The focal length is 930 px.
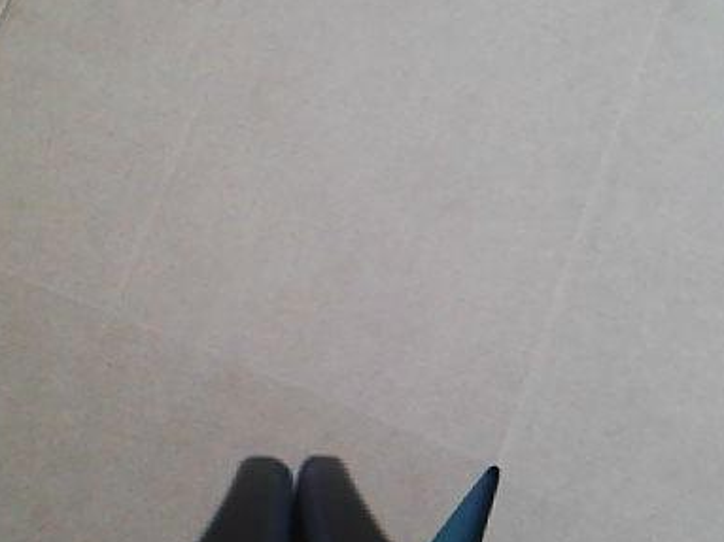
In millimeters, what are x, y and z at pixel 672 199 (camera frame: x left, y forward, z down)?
(-89, 281, -21)

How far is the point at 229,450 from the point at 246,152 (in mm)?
89

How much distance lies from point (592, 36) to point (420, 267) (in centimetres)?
8.7

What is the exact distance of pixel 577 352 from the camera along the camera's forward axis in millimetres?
273

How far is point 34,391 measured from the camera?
269 mm

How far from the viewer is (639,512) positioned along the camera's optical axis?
0.873ft

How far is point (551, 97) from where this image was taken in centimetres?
28.6

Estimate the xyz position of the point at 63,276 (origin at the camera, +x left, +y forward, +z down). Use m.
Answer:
(0.090, 0.275, 0.002)

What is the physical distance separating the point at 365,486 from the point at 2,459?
4.17 inches

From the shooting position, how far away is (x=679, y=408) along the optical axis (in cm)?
27.1

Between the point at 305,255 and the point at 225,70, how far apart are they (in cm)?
6.3

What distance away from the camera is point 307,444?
26.7cm

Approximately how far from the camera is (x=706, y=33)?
0.950 feet

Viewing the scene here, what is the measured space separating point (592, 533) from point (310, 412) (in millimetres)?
84

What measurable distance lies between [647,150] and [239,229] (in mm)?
122

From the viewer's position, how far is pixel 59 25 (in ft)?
0.94

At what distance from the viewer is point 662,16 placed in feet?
0.95

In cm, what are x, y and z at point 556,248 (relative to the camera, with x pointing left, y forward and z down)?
(-5.6, 27.8, -0.7)
